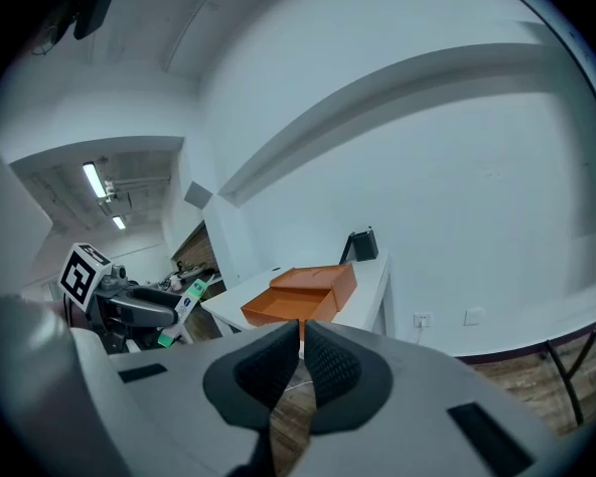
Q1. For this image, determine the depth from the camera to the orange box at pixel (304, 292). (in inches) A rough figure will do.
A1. About 18 in.

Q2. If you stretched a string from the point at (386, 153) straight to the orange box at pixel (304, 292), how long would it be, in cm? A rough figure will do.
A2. I get 74 cm.

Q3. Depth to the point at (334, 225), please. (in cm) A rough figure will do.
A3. I'd say 89 cm.

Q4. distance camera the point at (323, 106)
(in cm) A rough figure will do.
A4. Somewhere near 65 cm.

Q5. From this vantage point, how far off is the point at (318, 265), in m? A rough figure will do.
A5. 1.03 m or so.

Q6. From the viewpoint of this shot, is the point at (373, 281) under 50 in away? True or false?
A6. true

